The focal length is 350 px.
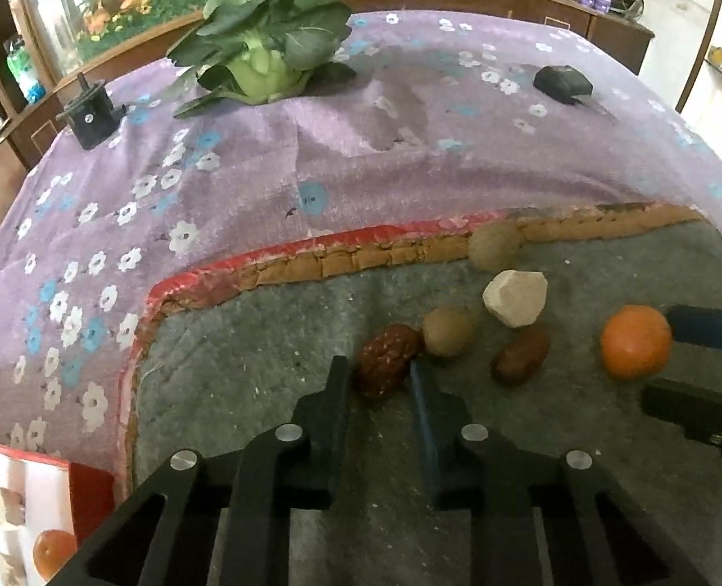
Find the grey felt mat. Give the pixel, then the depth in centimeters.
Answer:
[237, 378], 13.5 centimeters

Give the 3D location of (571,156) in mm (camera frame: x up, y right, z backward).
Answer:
(101, 154, -206)

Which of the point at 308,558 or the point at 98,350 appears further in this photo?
the point at 98,350

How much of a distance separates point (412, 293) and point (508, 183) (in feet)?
0.30

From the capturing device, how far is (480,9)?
2.881 feet

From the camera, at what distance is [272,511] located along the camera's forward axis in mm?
56

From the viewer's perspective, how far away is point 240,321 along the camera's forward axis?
0.15 meters

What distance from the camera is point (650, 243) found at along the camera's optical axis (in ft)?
0.51

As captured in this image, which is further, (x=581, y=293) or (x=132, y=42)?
(x=132, y=42)

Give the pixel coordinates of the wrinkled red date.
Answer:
[387, 358]

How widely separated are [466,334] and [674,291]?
14.4 cm

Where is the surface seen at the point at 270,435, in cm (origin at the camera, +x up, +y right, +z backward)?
(-3.5, -2.3, -7.9)

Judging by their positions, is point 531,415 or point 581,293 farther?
point 581,293

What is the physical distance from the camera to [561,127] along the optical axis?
228 millimetres

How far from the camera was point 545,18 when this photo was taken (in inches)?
33.75

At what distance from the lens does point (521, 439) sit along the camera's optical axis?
0.12m

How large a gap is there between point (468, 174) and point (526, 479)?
0.522ft

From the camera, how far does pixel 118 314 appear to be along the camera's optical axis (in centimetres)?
16.4

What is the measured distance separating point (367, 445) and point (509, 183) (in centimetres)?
15.7
